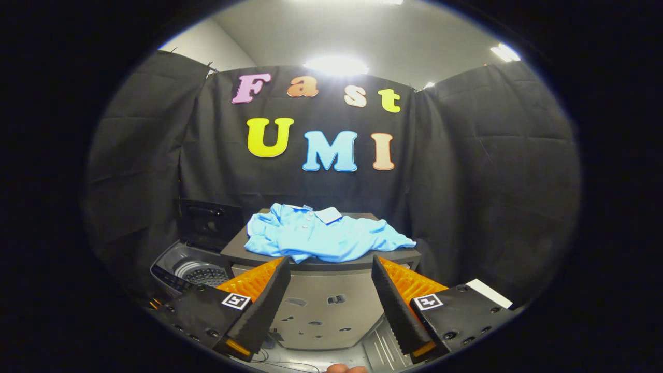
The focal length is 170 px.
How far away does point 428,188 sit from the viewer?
3.270 feet

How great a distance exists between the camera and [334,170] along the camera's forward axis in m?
1.109

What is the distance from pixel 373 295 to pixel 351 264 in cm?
11.9

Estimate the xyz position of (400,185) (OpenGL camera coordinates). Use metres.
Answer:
(0.459, 0.067, -1.147)

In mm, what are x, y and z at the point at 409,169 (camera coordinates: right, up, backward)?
(534, 197, -1137)

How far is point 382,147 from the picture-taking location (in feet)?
3.656

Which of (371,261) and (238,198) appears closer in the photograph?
(371,261)

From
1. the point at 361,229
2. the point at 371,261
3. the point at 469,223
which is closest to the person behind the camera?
the point at 371,261

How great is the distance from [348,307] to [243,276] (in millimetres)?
297

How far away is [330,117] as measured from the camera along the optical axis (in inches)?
41.78

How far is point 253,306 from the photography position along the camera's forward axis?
6.2 centimetres

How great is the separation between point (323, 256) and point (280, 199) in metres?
0.900

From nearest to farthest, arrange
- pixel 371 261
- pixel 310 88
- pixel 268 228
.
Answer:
pixel 371 261 < pixel 268 228 < pixel 310 88

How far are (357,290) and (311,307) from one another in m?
0.112

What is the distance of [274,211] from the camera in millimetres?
403

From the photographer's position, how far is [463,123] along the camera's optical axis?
69.3 centimetres

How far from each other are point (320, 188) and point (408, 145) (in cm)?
72.8

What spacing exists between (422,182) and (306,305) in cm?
106.8

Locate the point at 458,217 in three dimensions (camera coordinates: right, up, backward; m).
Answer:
(0.675, -0.151, -0.750)

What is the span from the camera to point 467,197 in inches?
27.74

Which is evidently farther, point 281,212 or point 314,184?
point 314,184

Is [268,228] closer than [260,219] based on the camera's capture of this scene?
Yes

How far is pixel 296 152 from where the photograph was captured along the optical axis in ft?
3.512
